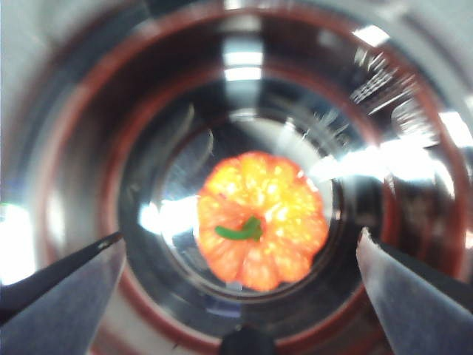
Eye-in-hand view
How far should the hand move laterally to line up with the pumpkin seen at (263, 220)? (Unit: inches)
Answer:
Close to 0.4 inches to the right.
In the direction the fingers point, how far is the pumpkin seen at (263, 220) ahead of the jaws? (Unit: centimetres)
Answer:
Estimated 3.8 centimetres.
